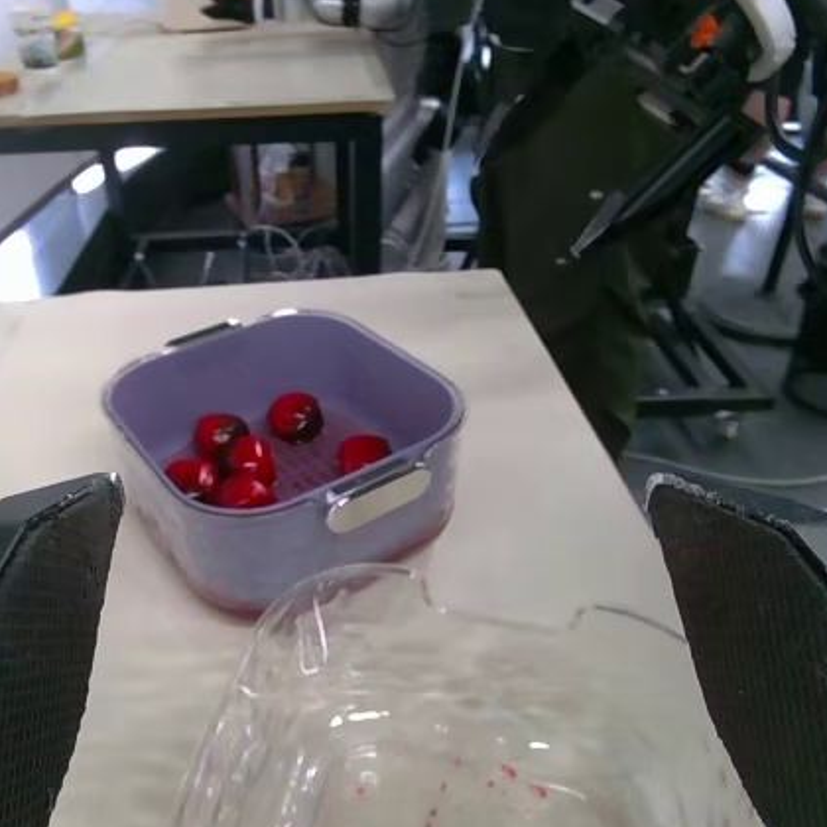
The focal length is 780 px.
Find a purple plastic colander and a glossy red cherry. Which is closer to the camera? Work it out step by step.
Purple plastic colander: at (241, 558), depth ≈ 32.2 cm
Glossy red cherry: at (298, 420), depth ≈ 44.0 cm
Compare the depths: 32.2 < 44.0
Closer: purple plastic colander
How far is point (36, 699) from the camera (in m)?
0.072
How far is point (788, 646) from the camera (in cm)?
7.2
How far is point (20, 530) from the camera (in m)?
0.074
